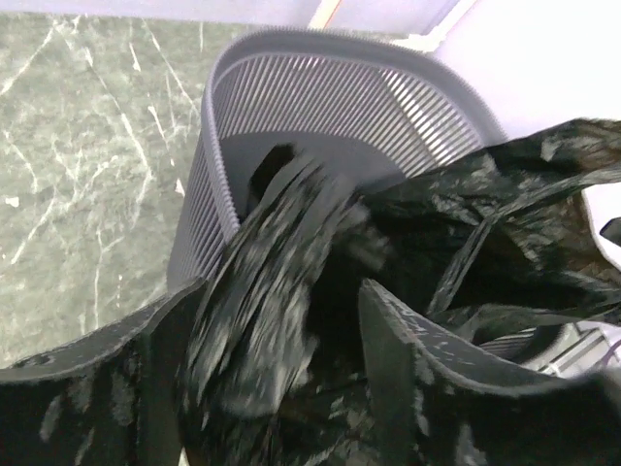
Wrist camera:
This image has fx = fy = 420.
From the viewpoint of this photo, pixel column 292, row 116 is 0.358 meters away.
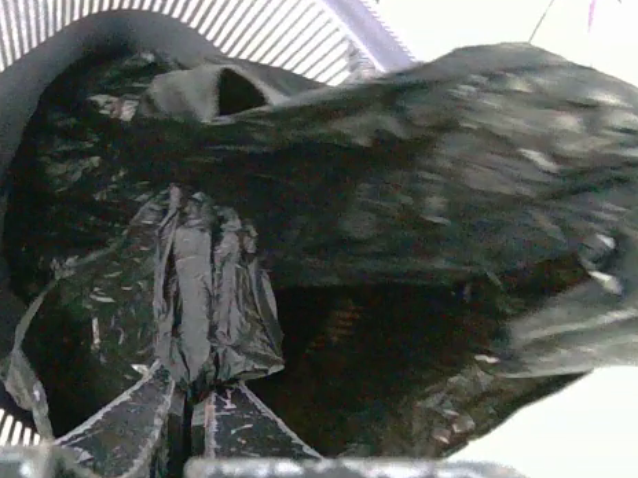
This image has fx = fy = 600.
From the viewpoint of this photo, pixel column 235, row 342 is 0.121 meters away.
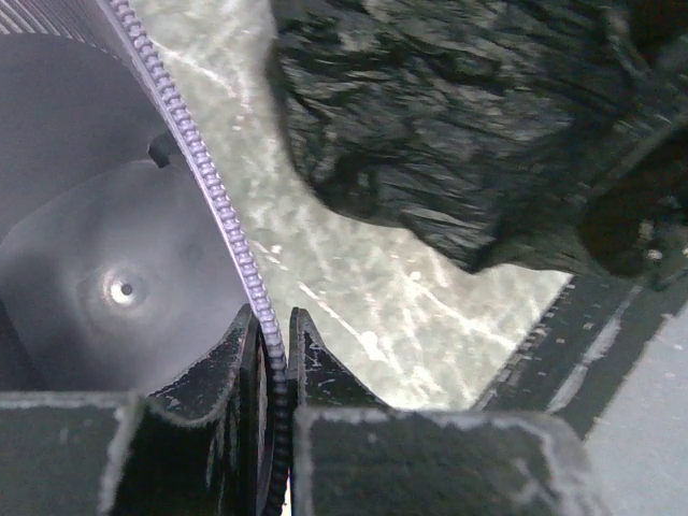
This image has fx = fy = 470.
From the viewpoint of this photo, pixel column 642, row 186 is 0.217 meters away.
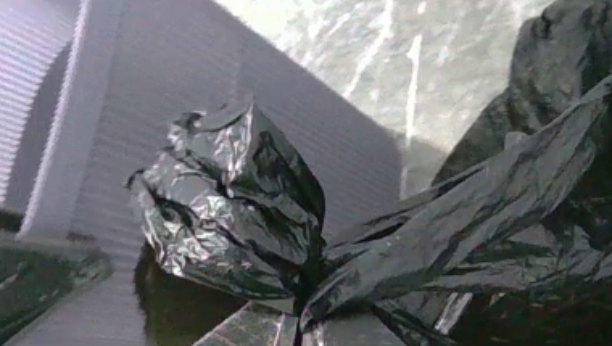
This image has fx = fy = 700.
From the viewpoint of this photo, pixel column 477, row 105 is 0.521 meters away.
